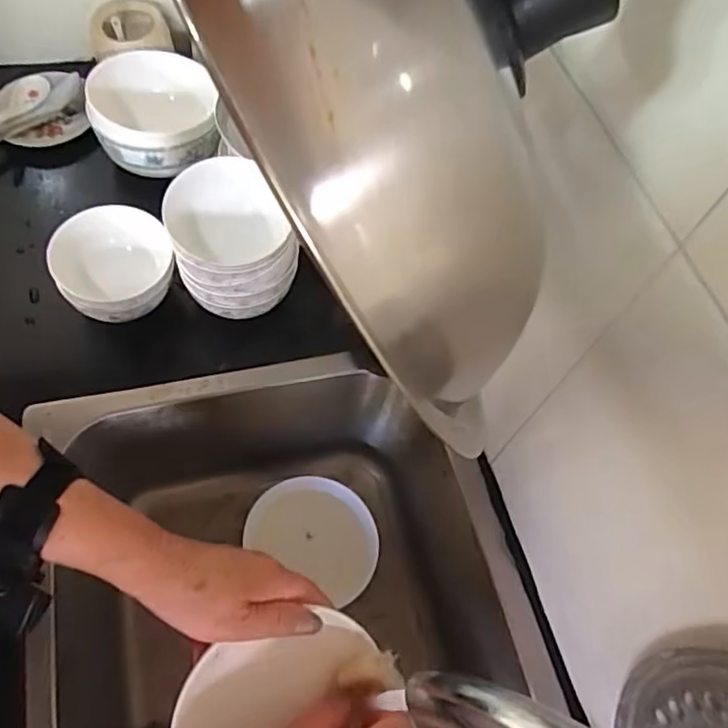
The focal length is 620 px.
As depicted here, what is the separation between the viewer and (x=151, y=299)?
1.800 ft

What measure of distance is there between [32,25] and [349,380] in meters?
0.586

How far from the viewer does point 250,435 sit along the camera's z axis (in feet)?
2.213

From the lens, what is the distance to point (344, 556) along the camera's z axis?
2.262 ft

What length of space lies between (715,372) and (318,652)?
1.007ft

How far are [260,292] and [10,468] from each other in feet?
0.837

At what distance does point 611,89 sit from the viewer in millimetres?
336

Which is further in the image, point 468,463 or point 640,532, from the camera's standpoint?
point 468,463

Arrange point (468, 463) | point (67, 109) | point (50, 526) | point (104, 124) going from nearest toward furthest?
point (50, 526)
point (468, 463)
point (104, 124)
point (67, 109)

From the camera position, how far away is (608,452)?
40.0cm

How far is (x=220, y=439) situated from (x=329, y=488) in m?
0.133

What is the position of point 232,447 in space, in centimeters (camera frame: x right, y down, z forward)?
(-15.2, 9.5, 68.7)

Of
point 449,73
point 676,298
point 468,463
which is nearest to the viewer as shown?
point 449,73

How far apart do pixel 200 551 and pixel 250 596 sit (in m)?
0.043

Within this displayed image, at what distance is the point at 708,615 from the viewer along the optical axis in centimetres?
33.0

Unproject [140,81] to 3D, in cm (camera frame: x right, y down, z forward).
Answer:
(-25.7, -32.1, 68.3)

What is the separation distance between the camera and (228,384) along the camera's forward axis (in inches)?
22.67

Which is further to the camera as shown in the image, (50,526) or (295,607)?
(295,607)

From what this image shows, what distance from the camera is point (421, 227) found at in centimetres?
21.9

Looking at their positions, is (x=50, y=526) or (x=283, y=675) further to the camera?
(x=283, y=675)

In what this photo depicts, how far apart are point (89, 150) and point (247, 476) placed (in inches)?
16.64

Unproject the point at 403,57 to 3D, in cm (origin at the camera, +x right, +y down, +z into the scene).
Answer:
(1.0, -8.7, 17.9)

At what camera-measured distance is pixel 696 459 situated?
0.324 m
